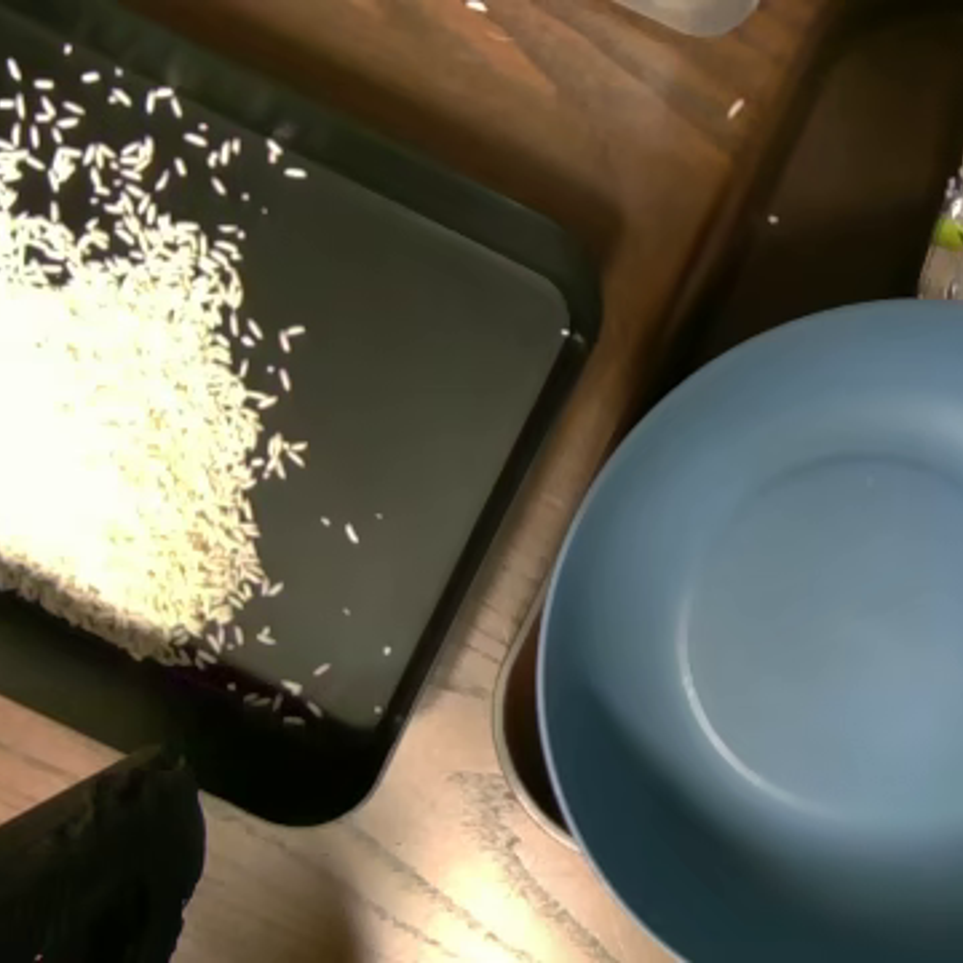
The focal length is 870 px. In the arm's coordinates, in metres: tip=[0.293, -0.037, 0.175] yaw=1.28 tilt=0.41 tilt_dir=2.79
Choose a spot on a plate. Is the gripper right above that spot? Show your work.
Plate: at (910, 616)
Spot straight below the gripper: (579, 583)
Error right in the picture ≈ 0.107 m
Error up in the picture ≈ -0.016 m
Picture right, in the arm's axes = (cos(yaw), sin(yaw)) = (cos(1.28), sin(1.28)) = (0.287, 0.958)
Picture up, in the arm's axes = (-sin(yaw), cos(yaw)) = (-0.958, 0.287)
Move = error right × picture right + error up × picture up = 0.107 × (0.287, 0.958) + (-0.016) × (-0.958, 0.287) = (0.046, 0.098) m
Target = tip + move = (0.293, -0.037) + (0.046, 0.098) = (0.339, 0.061) m
Length of the move = √(0.046² + 0.098²) = 0.108 m
Lined up (within 0.02 m)? 0.108 ≥ 0.02, so no
